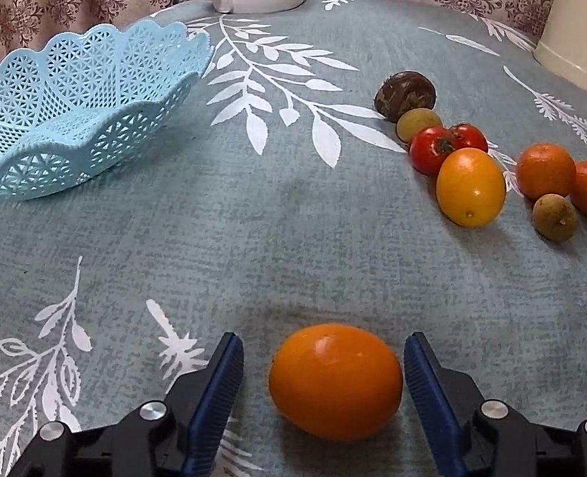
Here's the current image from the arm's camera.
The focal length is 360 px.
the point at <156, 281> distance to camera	14.7 centimeters.
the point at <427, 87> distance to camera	21.5 centimeters.
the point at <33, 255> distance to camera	15.3 centimeters.
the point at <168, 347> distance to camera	13.0 centimeters.
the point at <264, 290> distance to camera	14.5 centimeters.
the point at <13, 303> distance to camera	13.4 centimeters.
